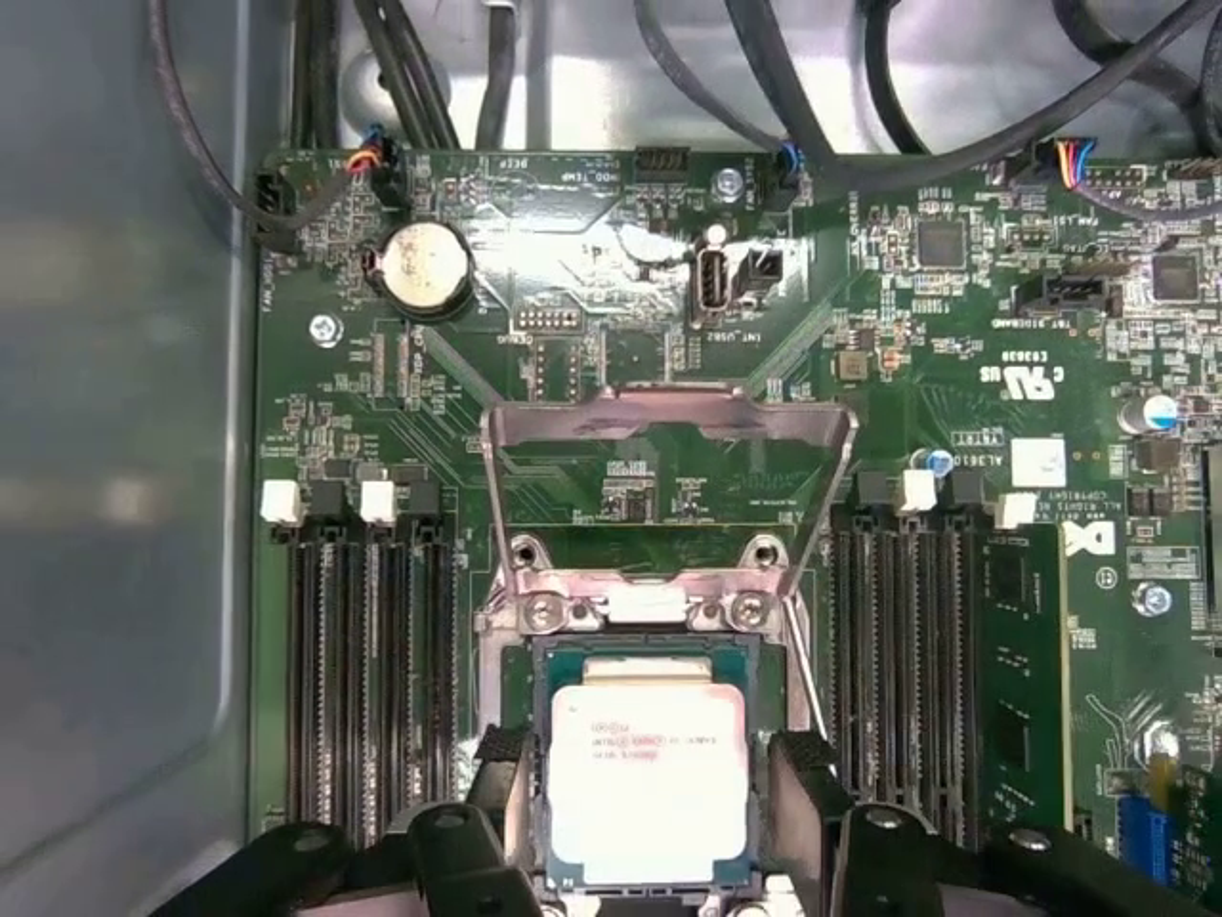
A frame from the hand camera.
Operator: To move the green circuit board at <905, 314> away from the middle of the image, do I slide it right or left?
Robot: right
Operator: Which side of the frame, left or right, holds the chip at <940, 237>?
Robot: right
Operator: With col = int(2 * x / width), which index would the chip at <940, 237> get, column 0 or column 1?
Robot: column 1
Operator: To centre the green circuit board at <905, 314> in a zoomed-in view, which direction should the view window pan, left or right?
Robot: right
